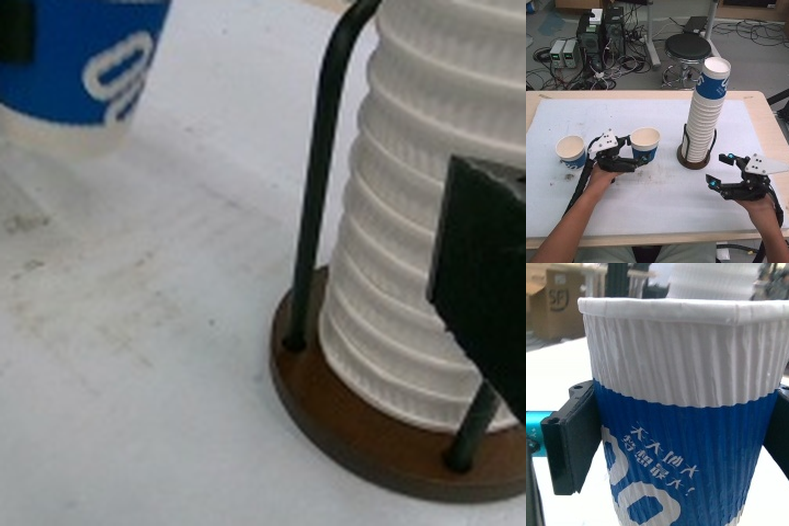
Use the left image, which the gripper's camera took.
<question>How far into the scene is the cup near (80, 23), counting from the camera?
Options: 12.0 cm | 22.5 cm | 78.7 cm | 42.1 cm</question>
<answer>22.5 cm</answer>
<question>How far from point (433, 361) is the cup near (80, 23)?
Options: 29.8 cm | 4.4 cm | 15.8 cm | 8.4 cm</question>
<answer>15.8 cm</answer>
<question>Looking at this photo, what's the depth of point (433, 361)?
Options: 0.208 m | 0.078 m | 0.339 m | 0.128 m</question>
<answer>0.208 m</answer>
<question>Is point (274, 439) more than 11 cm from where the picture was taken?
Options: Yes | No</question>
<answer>Yes</answer>
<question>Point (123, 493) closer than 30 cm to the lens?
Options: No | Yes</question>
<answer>Yes</answer>
